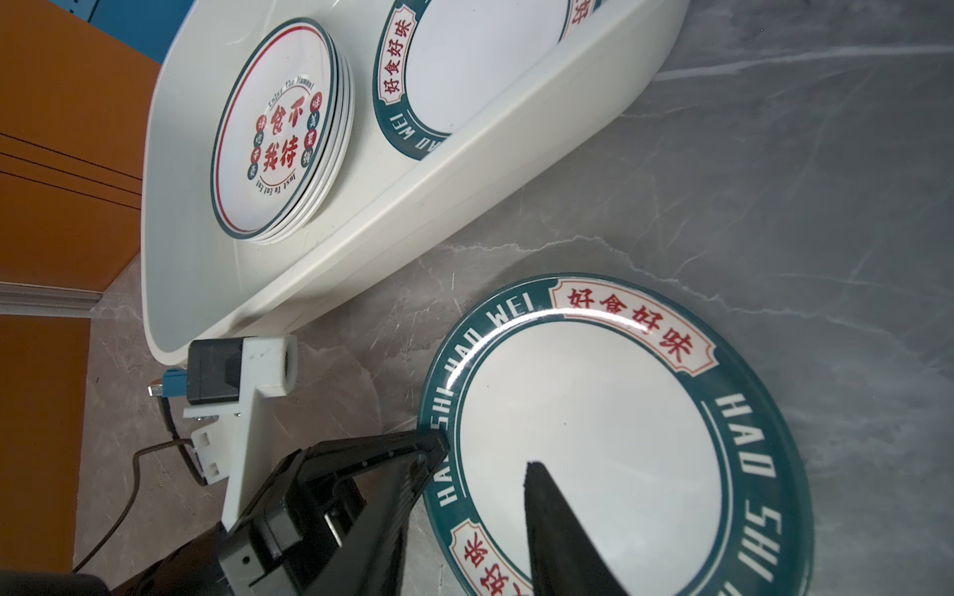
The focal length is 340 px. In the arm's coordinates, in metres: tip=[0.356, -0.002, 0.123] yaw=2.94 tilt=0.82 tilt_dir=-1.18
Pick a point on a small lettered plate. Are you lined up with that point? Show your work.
Small lettered plate: pixel (581, 377)
Where the gripper would land if lowered vertically: (563, 418)
Offset right in the image ≈ 0.011 m
Offset up in the image ≈ 0.021 m
Image right, in the arm's axes = (cos(yaw), sin(yaw)) = (cos(2.94), sin(2.94)) = (-0.980, 0.200)
Image up, in the arm's axes = (-sin(yaw), cos(yaw)) = (-0.200, -0.980)
Move = offset right × image right + offset up × image up = 0.011 × (-0.980, 0.200) + 0.021 × (-0.200, -0.980) = (-0.015, -0.018) m
Target = tip + move = (0.356, -0.002) + (-0.015, -0.018) = (0.341, -0.020) m
Length of the move = √((-0.015)² + (-0.018)²) = 0.023 m
Lined up (within 0.02 m)? 0.023 ≥ 0.02, so no
